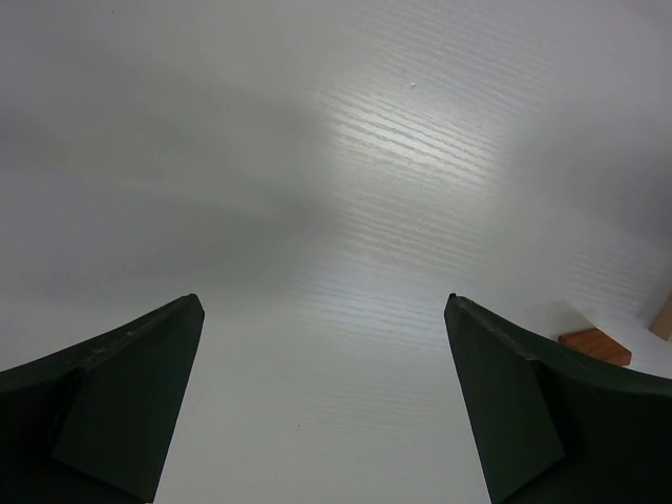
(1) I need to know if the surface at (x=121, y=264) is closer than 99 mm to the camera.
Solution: nope
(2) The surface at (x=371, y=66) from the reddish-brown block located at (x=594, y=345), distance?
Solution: about 219 mm
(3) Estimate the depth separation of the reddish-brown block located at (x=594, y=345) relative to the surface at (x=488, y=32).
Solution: about 65 mm
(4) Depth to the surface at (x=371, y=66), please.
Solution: about 191 mm
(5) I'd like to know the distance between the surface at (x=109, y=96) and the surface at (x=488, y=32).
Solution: about 176 mm
